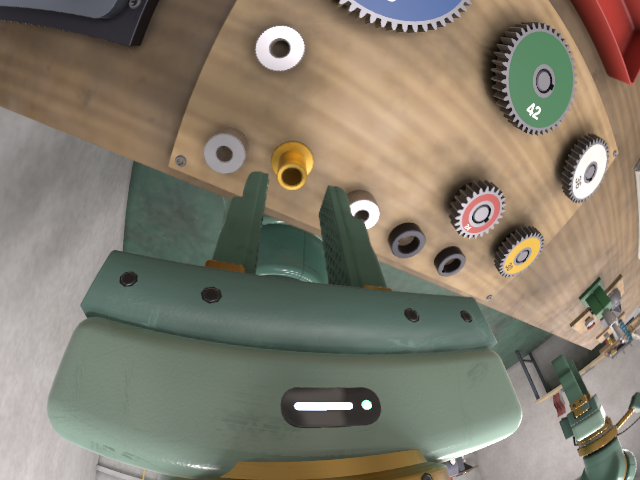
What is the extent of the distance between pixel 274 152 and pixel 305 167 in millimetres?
28

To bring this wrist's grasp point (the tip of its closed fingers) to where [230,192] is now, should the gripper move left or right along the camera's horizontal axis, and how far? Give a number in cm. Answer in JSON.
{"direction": "left", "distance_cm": 5.8}

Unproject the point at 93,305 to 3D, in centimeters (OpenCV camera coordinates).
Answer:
(-4.9, 1.4, 4.4)

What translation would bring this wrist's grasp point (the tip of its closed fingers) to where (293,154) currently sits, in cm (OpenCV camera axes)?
(-0.3, -3.0, 2.1)

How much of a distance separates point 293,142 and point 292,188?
0.108 ft

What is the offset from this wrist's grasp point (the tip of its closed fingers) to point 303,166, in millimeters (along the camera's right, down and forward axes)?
(4, -20, 14)

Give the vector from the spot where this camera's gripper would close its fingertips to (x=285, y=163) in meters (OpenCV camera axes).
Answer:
(-0.007, -0.021, 0.011)

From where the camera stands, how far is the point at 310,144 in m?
0.180

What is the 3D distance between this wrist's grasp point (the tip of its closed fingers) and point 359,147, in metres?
0.066

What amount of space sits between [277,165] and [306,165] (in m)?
0.020

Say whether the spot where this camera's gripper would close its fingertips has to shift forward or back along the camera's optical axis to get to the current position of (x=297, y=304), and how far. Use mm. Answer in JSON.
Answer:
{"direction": "back", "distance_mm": 88}

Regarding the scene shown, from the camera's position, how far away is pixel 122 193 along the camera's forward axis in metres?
1.007

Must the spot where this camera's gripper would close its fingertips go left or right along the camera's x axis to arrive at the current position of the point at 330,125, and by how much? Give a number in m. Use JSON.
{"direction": "right", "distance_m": 0.021}

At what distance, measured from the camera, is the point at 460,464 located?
172.4 centimetres

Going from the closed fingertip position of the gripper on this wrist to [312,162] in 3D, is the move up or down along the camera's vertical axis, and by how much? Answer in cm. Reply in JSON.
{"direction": "up", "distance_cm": 2.8}

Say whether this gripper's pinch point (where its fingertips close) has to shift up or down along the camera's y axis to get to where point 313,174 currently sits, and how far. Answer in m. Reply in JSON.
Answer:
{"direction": "up", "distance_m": 0.022}

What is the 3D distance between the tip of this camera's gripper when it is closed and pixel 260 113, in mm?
63

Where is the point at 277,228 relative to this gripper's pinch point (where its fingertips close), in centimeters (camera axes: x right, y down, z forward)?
(-8.3, -0.1, 47.4)

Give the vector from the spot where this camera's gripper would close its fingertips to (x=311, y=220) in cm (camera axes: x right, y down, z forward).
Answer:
(0.7, 1.0, 7.0)

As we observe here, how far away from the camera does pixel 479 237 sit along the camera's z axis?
248 mm
